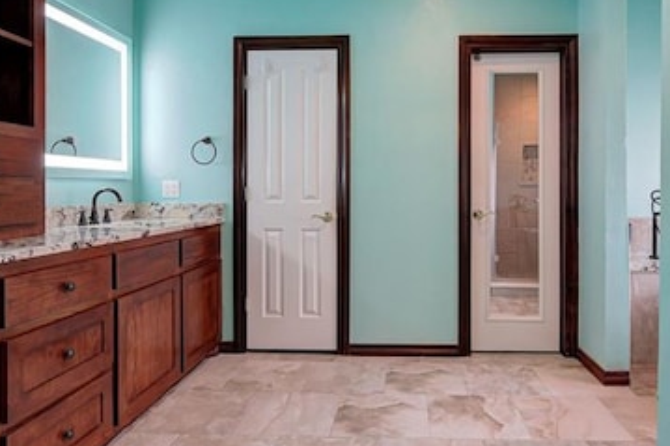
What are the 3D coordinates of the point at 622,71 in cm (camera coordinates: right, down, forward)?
(161, -84, 275)

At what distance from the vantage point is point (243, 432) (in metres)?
2.43

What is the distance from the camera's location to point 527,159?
333 cm

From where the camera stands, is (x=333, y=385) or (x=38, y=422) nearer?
(x=38, y=422)

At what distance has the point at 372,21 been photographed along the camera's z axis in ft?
10.9

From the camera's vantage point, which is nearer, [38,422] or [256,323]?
[38,422]

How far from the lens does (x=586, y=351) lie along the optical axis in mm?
3102

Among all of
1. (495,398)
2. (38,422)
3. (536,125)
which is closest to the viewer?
(38,422)

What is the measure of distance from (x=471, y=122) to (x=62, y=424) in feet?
8.60

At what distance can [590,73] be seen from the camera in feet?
9.90

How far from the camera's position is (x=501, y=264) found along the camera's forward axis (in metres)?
3.41

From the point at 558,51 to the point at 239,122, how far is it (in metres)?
2.12

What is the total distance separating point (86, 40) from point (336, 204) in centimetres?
170

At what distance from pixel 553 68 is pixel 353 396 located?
2.35m

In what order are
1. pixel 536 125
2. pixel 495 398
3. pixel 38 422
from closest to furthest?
pixel 38 422 → pixel 495 398 → pixel 536 125

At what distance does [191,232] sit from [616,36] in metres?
2.60

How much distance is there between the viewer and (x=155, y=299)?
2657 mm

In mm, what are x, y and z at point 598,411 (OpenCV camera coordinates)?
(1277, 904, 2486)

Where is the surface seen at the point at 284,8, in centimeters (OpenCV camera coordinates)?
(-31, -140, 341)

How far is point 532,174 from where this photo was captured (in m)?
3.34

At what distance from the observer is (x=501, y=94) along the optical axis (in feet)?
10.9

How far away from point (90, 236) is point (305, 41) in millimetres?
1861
